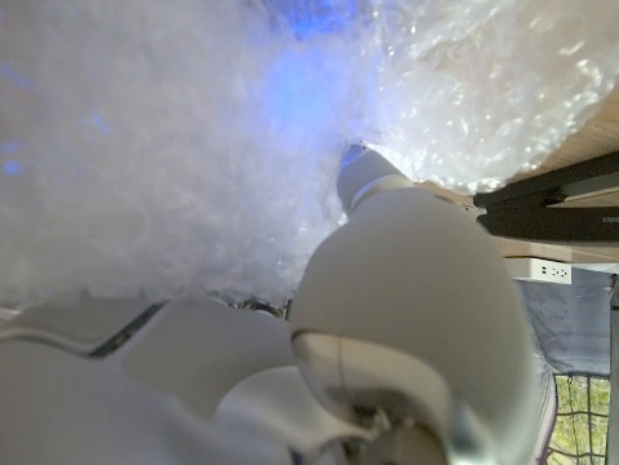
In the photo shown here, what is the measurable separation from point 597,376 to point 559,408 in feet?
0.49

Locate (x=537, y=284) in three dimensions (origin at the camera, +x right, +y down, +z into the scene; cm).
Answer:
(57.5, 12.4, 77.5)

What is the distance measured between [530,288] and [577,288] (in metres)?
0.13

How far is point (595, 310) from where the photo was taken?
2.585ft

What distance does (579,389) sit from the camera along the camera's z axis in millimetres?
736

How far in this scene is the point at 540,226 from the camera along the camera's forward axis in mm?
248

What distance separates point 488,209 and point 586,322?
29.76 inches

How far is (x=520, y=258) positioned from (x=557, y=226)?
551mm

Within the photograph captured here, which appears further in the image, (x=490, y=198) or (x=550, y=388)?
(x=550, y=388)

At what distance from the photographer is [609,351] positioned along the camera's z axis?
0.78 metres

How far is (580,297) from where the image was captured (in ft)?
2.59

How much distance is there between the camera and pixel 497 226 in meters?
0.28

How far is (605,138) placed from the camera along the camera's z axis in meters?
0.19

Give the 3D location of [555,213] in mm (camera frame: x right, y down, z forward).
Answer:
(189, -13, 239)

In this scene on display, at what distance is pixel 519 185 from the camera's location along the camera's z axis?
26.1 cm

